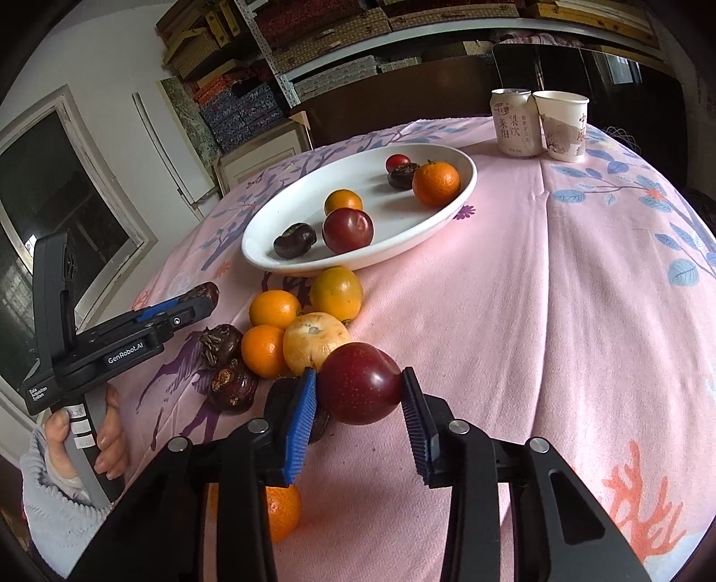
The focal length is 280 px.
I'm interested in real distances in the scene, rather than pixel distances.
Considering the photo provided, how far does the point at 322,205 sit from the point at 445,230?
0.572 feet

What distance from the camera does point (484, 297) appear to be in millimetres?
164

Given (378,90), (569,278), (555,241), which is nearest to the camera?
(569,278)

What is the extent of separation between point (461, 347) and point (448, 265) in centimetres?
7.2

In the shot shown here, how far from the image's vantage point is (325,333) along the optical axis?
15.3 centimetres

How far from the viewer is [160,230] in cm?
111.1

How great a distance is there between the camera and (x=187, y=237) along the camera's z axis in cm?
51.0

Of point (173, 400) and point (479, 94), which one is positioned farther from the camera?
point (479, 94)

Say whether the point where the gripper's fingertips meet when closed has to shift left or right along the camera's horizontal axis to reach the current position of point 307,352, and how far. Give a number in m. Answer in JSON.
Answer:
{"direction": "left", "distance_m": 0.030}

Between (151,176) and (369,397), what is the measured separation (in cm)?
157.5

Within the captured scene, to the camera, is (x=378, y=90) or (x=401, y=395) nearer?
(x=401, y=395)

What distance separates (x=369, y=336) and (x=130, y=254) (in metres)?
1.491

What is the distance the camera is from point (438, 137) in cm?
39.5

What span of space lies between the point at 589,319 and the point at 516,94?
281 mm

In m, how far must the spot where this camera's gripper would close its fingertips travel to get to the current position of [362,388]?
0.022

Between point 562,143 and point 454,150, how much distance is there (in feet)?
0.466

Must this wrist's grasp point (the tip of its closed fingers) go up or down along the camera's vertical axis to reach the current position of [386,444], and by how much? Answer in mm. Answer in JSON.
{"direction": "down", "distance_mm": 33}

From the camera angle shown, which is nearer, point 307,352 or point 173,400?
point 307,352

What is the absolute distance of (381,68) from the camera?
850mm

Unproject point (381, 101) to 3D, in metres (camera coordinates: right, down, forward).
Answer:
(0.090, -0.851, 0.920)

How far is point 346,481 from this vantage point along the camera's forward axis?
118mm

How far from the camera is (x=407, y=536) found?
0.291 feet

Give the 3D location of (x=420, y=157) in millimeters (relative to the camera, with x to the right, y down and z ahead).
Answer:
(76, -185, 305)

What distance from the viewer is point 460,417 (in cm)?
12.1

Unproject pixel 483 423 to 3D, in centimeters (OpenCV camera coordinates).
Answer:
(5.9, 5.7, 11.4)

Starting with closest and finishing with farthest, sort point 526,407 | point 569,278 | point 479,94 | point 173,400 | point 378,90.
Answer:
point 526,407 < point 569,278 < point 173,400 < point 479,94 < point 378,90

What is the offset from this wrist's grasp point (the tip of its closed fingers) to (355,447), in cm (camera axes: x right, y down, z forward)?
(-0.4, 3.8, 0.1)
